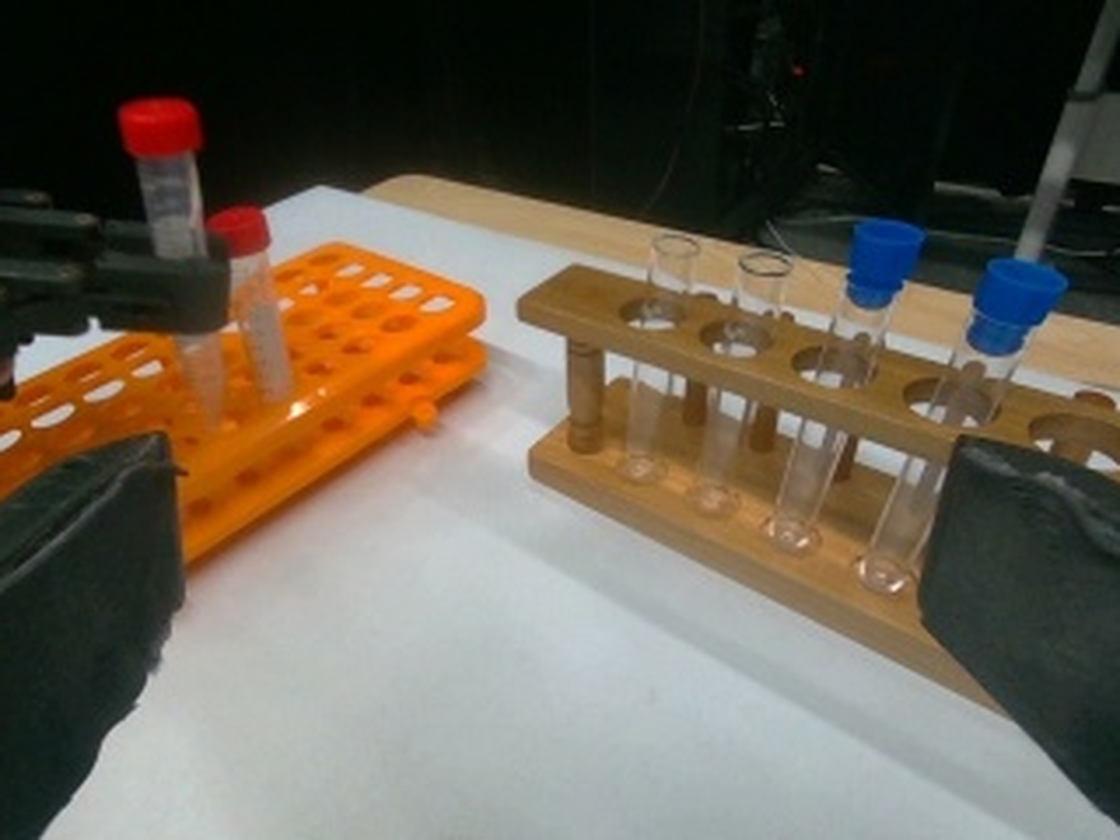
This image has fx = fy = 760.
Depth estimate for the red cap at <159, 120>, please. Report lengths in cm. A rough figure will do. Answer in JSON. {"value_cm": 21}
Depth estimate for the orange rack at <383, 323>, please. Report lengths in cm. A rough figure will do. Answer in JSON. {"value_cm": 35}
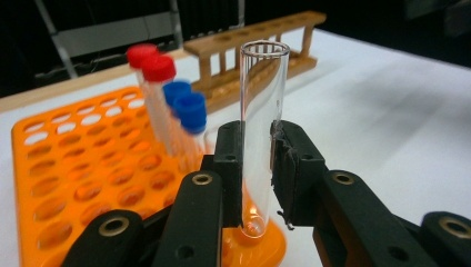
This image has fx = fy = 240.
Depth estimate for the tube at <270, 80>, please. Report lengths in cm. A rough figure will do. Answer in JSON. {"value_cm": 8}
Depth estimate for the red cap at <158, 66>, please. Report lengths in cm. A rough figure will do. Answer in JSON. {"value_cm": 14}
